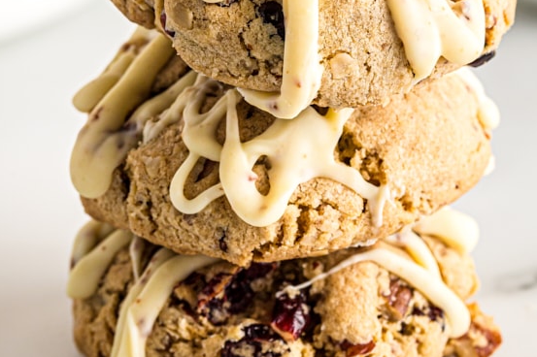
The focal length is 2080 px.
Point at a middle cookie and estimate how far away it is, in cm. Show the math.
Location: (266, 161)
Endpoints: (74, 155), (487, 167)
Span in pixels = √((487 - 74)² + (167 - 155)²) = 413 px
Actual span ≈ 7.0 cm
Distance = focal length × actual span / span in pixels = 2080 × 7.0 / 413 = 35.3 cm
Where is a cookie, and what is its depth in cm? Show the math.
Location: (281, 316)
Endpoints: (74, 319), (487, 316)
Span in pixels = √((487 - 74)² + (319 - 316)²) = 413 px
Actual span ≈ 7.2 cm
Distance = focal length × actual span / span in pixels = 2080 × 7.2 / 413 = 36.3 cm
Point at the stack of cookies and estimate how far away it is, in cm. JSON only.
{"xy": [287, 118], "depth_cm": 34.3}
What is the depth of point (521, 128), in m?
0.480
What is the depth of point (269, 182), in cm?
34.2
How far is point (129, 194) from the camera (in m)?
0.356
